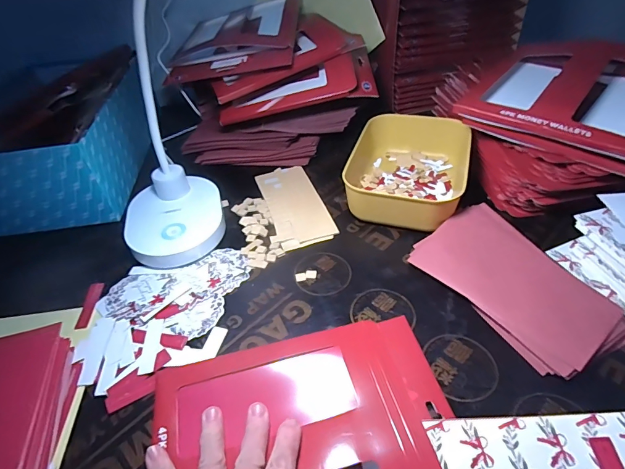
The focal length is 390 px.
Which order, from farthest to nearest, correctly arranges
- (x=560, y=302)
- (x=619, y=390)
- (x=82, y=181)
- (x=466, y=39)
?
(x=466, y=39)
(x=82, y=181)
(x=560, y=302)
(x=619, y=390)

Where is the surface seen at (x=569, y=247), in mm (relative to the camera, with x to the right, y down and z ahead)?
(281, 15, 437)

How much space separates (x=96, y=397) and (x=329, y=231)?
29.4cm

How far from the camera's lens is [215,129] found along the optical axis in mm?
640

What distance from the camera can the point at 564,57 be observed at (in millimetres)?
516

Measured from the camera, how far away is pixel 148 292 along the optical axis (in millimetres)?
425

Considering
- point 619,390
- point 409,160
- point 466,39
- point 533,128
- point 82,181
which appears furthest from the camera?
point 466,39

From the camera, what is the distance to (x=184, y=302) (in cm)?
41.3

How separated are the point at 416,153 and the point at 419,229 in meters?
0.170

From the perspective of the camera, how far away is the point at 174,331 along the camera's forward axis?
15.42 inches

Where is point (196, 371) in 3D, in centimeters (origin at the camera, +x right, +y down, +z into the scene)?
(-10.5, 12.4, 35.2)

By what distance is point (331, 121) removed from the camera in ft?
2.008

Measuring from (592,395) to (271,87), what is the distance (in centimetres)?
53.7

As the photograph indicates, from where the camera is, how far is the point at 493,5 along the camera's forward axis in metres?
0.643

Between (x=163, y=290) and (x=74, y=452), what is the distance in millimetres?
164

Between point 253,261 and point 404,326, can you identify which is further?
point 253,261

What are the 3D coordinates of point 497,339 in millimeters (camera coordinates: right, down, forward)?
(168, 95, 362)

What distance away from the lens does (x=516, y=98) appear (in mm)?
495

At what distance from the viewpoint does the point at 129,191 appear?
1.871ft

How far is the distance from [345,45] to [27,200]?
49.2 cm

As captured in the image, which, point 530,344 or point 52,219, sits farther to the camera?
point 52,219

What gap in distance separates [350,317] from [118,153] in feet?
1.326
